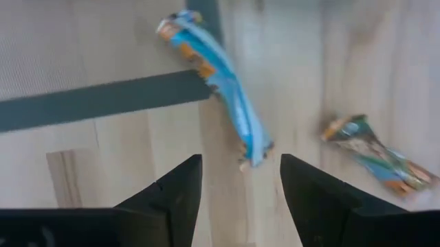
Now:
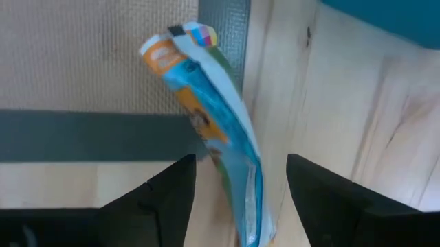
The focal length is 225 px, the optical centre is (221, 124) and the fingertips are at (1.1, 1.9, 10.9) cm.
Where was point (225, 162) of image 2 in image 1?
[222, 93]
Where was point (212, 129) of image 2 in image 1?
[203, 66]
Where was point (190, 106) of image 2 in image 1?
[188, 54]
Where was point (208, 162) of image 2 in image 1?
[212, 99]
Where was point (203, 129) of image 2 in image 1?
[199, 68]
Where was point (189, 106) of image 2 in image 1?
[188, 54]
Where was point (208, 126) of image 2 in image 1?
[201, 65]
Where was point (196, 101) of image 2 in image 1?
[191, 49]
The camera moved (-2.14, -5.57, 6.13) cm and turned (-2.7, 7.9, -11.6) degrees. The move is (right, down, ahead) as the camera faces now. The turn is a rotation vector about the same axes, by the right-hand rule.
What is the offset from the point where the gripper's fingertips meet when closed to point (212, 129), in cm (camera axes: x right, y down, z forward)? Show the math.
Same point in image 1: (203, 66)
Lens distortion: small
Without the rotation = (203, 66) rotated by (2.7, -7.9, 11.6) degrees = (185, 48)
Parallax in y = 48 - 129 = -81 px
Pixels from centre = 48 - 124 = -76 px
Depth = (focal length * move down - pixels from centre * move ahead) / parallax = (225 * (-5.57) - (-76) * 6.13) / (-81) = (-1253.25 - (-465.88)) / (-81) = -787.37 / (-81) = 9.7 cm
Right of the camera = (x - centre x) * depth / focal length = (212 - 221) * 9.7 / 225 = -0.4 cm
Down from the camera = (y - centre y) * depth / focal length = (129 - 124) * 9.7 / 225 = 0.2 cm
From the fingertips = (right, down, depth) - fingertips = (-0.4, 0.2, 9.7) - (1.1, 1.9, 10.9) = (-1.5, -1.7, -1.2) cm
Would closing now pinch that exact spot? no
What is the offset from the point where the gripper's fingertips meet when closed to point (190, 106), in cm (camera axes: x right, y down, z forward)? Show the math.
Same point in image 1: (188, 54)
Lens distortion: small
Without the rotation = (188, 54) rotated by (2.7, -7.9, 11.6) degrees = (172, 32)
Parallax in y = 32 - 106 = -74 px
Pixels from centre = 32 - 124 = -92 px
Depth = (focal length * move down - pixels from centre * move ahead) / parallax = (225 * (-5.57) - (-92) * 6.13) / (-74) = (-1253.25 - (-563.96)) / (-74) = -689.29 / (-74) = 9.3 cm
Right of the camera = (x - centre x) * depth / focal length = (190 - 221) * 9.3 / 225 = -1.3 cm
Down from the camera = (y - centre y) * depth / focal length = (106 - 124) * 9.3 / 225 = -0.7 cm
From the fingertips = (right, down, depth) - fingertips = (-1.3, -0.7, 9.3) - (1.1, 1.9, 10.9) = (-2.4, -2.6, -1.6) cm
Would closing now pinch that exact spot? no
